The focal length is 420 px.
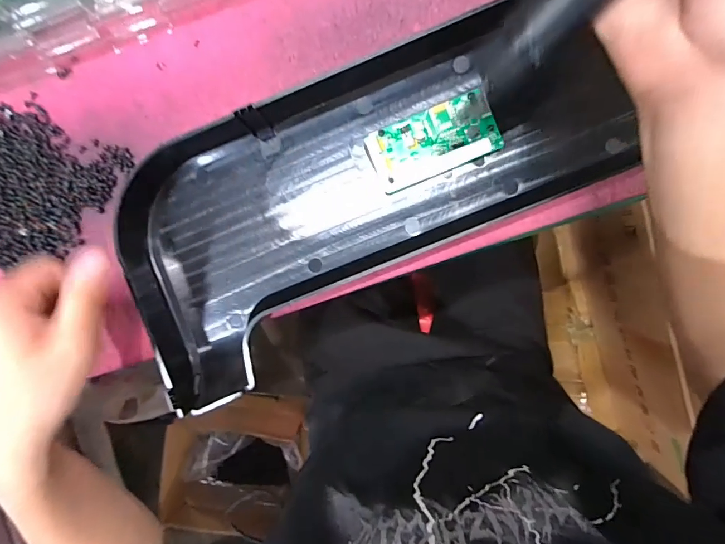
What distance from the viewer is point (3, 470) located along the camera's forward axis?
9.35 inches

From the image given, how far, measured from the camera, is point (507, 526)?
279 millimetres

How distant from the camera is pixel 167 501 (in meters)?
0.904

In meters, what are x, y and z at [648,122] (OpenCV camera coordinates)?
(0.142, -0.074, 0.210)

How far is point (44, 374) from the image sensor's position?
0.239 metres

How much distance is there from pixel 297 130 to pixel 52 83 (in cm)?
20.7

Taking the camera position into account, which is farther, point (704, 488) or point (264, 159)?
point (264, 159)

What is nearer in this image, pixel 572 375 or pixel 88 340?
pixel 88 340

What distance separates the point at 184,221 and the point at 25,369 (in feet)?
0.477

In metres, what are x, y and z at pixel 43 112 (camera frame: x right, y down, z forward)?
(-0.262, -0.131, 0.349)

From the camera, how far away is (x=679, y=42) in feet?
0.606

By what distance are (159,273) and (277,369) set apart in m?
0.860

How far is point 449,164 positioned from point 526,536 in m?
0.257

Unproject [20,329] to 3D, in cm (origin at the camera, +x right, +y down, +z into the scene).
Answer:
(-18.9, 3.2, 23.4)

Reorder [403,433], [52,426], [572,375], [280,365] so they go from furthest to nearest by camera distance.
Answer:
[280,365]
[572,375]
[403,433]
[52,426]

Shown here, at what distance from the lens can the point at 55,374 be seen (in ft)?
0.794

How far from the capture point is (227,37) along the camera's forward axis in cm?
34.0

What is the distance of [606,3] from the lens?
0.218 meters

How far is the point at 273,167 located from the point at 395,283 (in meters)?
0.303

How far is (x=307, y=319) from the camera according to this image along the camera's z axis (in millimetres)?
572

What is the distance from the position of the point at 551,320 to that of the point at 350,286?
699 millimetres

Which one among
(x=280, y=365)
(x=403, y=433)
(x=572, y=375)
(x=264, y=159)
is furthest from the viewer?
(x=280, y=365)

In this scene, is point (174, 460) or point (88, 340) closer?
point (88, 340)
